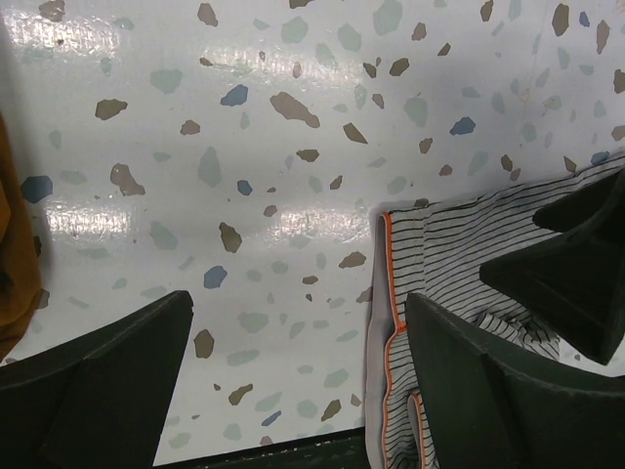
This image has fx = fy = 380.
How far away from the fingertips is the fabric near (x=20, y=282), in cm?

Roughly 13.6 cm.

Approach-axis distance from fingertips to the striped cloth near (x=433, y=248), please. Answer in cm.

Roughly 9.3 cm.

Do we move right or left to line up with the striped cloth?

Right.

